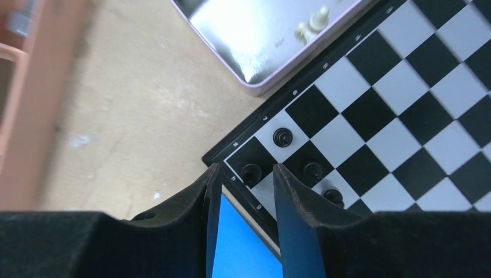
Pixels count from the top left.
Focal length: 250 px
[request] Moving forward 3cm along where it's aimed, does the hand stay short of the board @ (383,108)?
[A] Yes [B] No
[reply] A
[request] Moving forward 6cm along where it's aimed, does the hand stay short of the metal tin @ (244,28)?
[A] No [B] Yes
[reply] B
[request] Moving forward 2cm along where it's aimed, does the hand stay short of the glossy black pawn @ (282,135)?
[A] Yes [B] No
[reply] A
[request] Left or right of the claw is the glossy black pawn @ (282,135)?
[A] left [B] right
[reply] B
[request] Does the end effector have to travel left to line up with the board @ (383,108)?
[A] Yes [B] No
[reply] B
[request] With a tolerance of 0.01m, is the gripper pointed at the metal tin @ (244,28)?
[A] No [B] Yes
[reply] A
